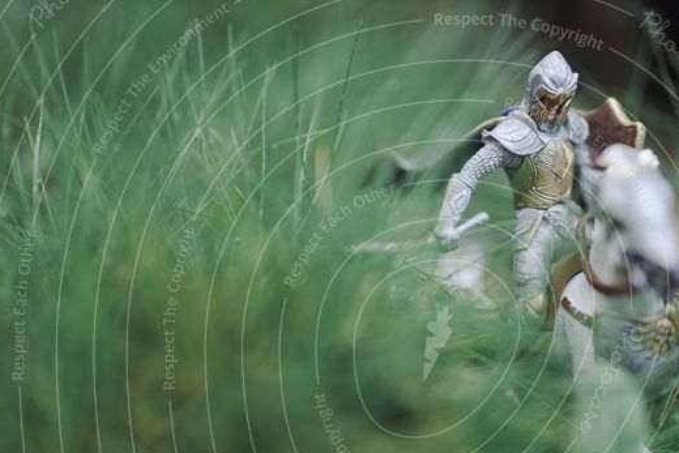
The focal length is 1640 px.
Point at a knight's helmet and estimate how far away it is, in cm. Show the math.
Position in the image: (550, 92)
Endpoints: (543, 129), (558, 51)
Size in pixels = sqrt((558 - 543)^2 + (129 - 51)^2) = 79 px
Actual size: about 2.1 cm
Distance = focal length * actual size / size in pixels = 1640 * 2.1 / 79 = 43.6 cm
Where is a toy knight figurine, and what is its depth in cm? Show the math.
Position in the image: (530, 178)
Endpoints: (525, 313), (551, 52)
Size in pixels = sqrt((551 - 525)^2 + (313 - 52)^2) = 262 px
Actual size: about 7.0 cm
Distance = focal length * actual size / size in pixels = 1640 * 7.0 / 262 = 43.8 cm
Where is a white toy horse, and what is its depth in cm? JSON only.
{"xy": [626, 285], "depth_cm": 43.6}
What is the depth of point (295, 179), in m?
0.42
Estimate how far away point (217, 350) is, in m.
0.37
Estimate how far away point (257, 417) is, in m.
0.37
